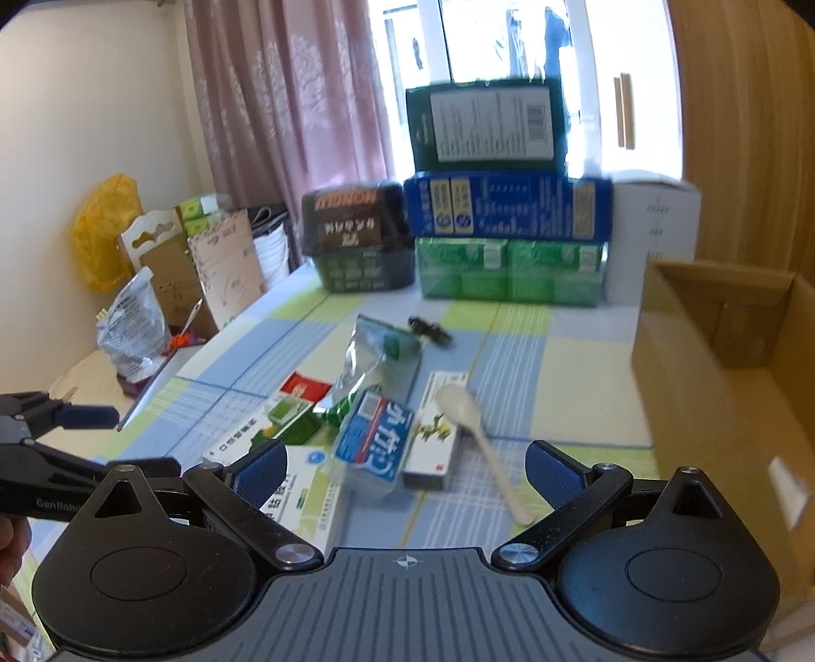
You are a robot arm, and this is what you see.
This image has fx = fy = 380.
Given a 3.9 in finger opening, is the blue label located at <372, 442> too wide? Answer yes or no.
no
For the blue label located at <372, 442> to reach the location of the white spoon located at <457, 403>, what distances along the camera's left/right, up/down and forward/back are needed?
right 2.8 in, then up 0.9 in, then forward 2.0 in
